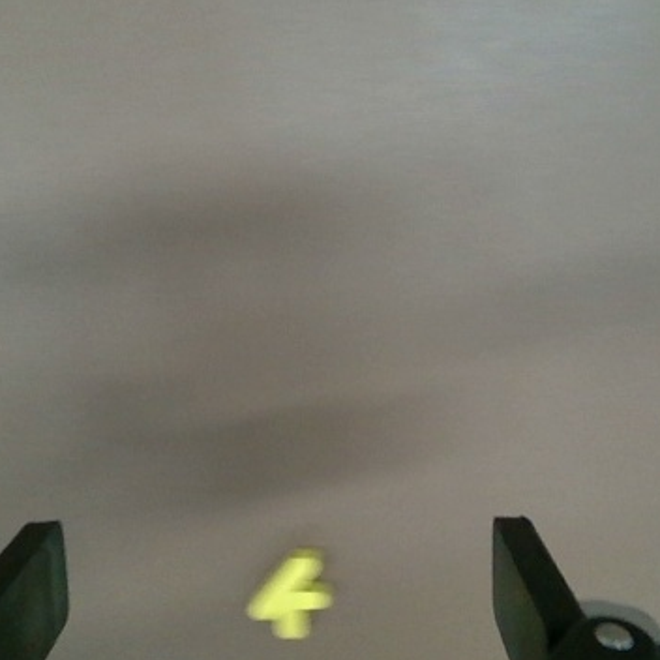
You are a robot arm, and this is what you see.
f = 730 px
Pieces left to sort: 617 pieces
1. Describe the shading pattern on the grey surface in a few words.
Soft, blurry darker patches
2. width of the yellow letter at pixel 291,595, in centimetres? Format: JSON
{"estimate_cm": 2.4}
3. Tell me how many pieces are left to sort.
There are 617 pieces left to sort.
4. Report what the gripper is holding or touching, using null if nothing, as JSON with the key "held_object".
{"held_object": null}
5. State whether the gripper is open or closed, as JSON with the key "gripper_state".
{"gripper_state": "open"}
